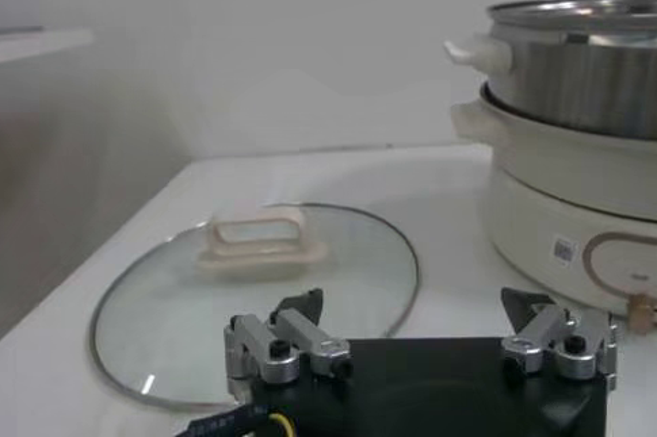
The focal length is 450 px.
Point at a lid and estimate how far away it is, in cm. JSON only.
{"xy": [221, 273], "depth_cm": 42.2}
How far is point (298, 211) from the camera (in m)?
0.394
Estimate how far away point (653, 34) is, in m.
0.249
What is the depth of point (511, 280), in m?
0.395
